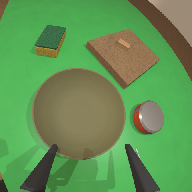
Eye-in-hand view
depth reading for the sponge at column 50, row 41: 27.2 centimetres.
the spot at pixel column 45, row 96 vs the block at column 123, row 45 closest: The spot at pixel column 45, row 96.
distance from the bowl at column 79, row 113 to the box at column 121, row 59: 19.6 centimetres.
